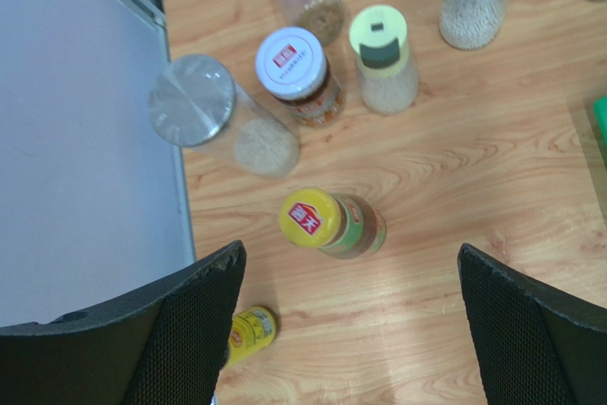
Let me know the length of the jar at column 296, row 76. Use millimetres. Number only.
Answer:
96
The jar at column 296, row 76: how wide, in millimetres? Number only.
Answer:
55
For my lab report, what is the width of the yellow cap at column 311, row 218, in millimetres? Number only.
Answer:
33
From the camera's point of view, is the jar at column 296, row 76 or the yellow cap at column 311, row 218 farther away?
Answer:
jar
